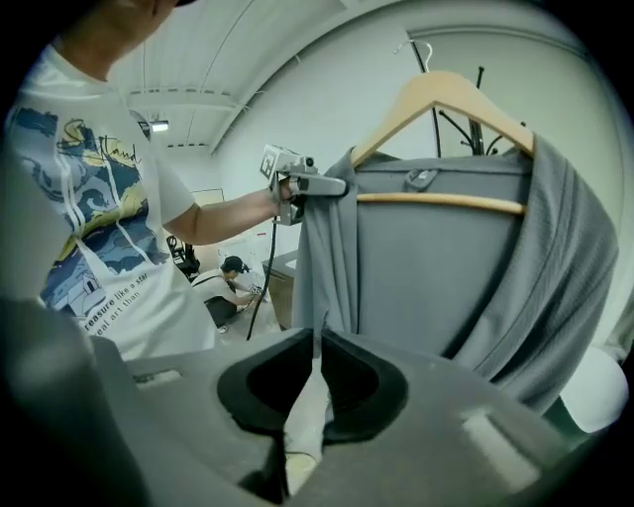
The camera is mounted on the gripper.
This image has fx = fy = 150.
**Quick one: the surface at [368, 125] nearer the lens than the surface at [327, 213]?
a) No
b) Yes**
a)

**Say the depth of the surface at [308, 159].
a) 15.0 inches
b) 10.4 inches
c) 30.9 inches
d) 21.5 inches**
b)

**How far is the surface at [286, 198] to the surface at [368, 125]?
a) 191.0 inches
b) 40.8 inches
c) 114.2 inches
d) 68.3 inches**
b)

